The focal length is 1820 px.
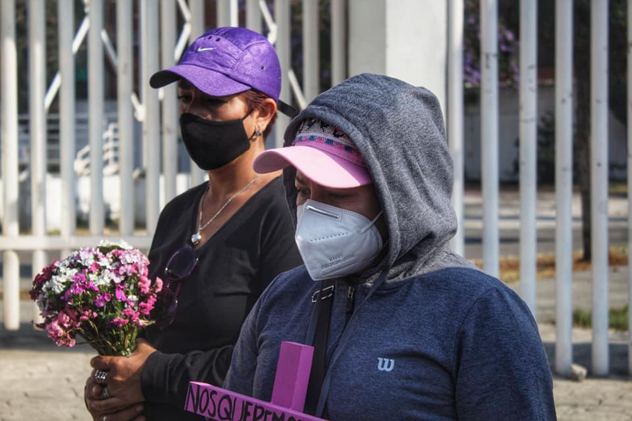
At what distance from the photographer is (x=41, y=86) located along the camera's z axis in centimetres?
1255

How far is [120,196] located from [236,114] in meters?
6.63

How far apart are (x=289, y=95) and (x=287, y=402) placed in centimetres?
817

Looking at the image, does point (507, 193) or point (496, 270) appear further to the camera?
point (507, 193)

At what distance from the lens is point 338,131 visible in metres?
3.80

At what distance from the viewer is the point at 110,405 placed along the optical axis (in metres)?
5.21

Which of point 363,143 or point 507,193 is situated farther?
point 507,193

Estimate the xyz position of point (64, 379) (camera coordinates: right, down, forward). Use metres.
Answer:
(-1.62, 1.09, 11.76)

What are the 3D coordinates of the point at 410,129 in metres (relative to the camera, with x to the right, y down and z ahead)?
(0.19, -0.16, 3.71)

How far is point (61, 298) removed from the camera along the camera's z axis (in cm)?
512

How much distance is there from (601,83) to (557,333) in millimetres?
1559

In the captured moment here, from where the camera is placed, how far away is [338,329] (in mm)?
3771

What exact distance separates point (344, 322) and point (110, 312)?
1.48 m

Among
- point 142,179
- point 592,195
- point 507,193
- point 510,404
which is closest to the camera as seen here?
point 510,404

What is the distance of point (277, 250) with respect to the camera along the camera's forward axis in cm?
532

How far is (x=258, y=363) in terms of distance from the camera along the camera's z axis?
13.2 feet

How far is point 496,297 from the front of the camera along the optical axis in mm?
3492

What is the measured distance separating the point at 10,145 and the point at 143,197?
1857 centimetres

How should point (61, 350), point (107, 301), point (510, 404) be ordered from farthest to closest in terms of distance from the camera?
point (61, 350) → point (107, 301) → point (510, 404)

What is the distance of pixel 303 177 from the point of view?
158 inches

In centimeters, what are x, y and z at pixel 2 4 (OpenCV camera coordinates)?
(-214, -141, 1243)

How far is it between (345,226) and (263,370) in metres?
0.40

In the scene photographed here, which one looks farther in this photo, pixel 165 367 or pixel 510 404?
pixel 165 367
